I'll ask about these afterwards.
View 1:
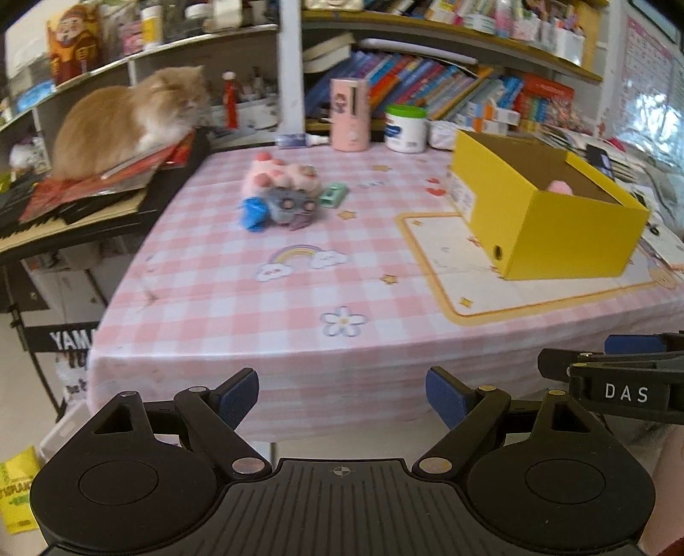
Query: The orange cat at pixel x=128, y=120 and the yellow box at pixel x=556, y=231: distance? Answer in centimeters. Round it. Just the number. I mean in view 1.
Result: 77
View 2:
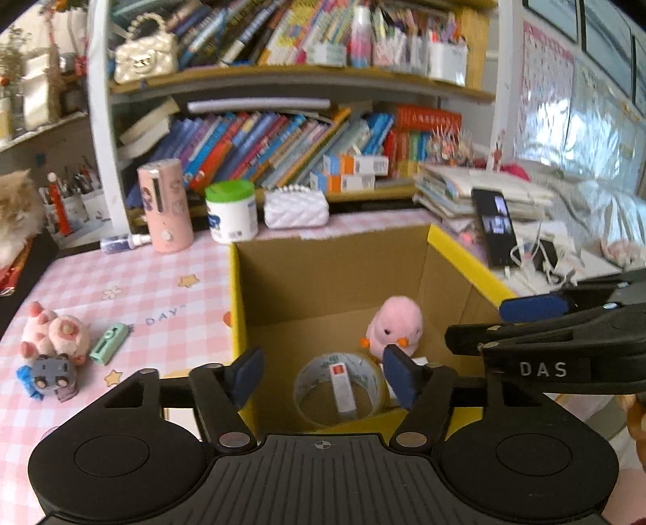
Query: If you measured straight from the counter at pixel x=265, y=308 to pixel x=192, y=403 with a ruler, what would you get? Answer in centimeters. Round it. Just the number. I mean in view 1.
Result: 22
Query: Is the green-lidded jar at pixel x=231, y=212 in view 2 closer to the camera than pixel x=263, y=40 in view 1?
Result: Yep
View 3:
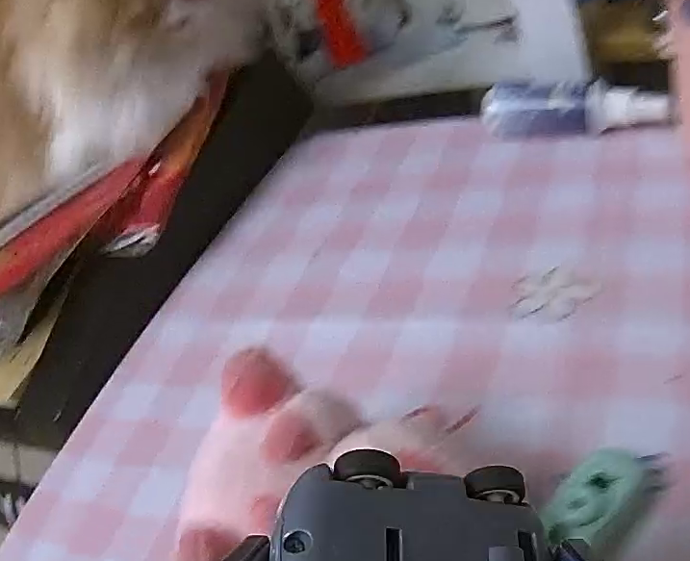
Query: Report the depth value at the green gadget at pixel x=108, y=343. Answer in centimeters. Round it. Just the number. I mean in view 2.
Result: 30
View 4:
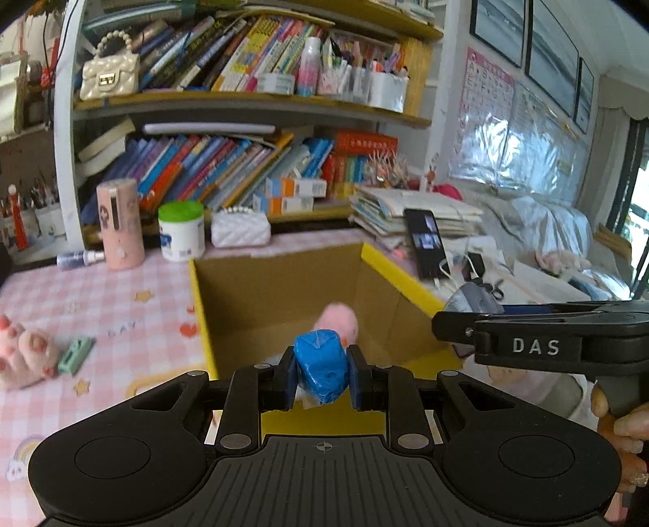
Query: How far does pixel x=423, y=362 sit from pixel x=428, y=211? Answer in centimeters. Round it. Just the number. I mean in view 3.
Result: 12
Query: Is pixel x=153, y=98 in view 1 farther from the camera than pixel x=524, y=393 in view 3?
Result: Yep
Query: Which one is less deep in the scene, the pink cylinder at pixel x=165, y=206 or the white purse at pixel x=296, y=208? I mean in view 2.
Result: pink cylinder
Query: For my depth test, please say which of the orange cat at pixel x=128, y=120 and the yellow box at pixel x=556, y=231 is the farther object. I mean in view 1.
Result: orange cat
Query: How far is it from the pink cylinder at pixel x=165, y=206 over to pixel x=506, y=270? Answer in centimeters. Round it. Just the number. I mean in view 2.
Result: 61
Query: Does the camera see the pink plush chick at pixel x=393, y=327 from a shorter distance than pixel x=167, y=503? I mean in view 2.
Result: Nope
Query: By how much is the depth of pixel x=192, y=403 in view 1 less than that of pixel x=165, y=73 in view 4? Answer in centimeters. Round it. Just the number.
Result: 38
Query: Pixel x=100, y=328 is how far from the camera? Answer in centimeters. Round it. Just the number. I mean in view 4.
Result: 35
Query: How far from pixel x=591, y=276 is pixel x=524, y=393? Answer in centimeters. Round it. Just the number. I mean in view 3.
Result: 8
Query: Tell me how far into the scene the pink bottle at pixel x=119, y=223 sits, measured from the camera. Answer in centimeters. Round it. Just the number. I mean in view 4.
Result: 45
